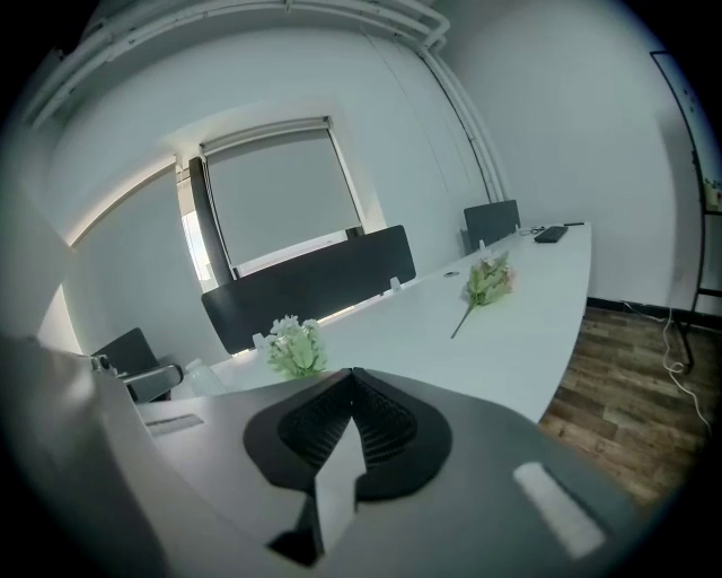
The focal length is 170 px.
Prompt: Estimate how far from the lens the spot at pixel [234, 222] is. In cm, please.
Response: about 67.3 centimeters

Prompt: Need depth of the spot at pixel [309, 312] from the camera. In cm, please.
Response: about 58.0 centimeters

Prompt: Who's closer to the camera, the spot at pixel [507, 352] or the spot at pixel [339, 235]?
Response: the spot at pixel [507, 352]

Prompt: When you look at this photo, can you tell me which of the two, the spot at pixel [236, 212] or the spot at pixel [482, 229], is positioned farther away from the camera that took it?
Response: the spot at pixel [482, 229]

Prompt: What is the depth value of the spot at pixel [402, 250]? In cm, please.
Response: about 67.5 centimeters

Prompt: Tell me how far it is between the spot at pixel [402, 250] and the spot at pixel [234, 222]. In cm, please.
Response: about 77.4 centimeters

